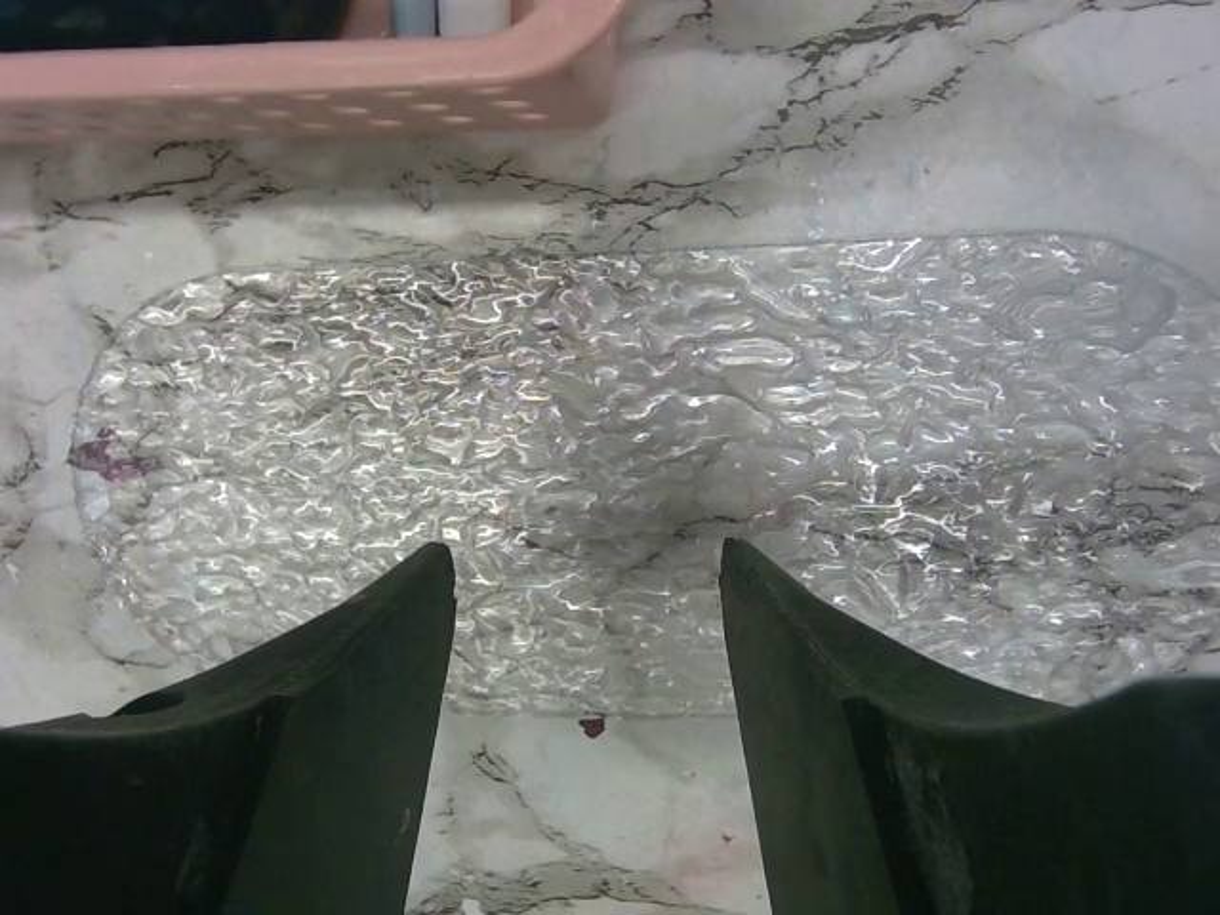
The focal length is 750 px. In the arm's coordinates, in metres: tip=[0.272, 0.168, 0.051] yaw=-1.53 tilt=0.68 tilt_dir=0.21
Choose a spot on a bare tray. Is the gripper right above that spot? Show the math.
Bare tray: pixel (649, 380)
Where the gripper would land: (613, 512)
Error right in the image ≈ 0.009 m
Error up in the image ≈ 0.033 m
Image right, in the arm's axes = (cos(yaw), sin(yaw)) = (cos(-1.53), sin(-1.53)) = (0.041, -0.999)
Image up, in the arm's axes = (-sin(yaw), cos(yaw)) = (0.999, 0.041)
Move = error right × image right + error up × image up = 0.009 × (0.041, -0.999) + 0.033 × (0.999, 0.041) = (0.033, -0.008) m
Goal = tip + move = (0.272, 0.168) + (0.033, -0.008) = (0.305, 0.160) m
Distance to move = √(0.033² + (-0.008)²) = 0.034 m
Lined up (within 0.02 m)? 0.034 ≥ 0.02, so no
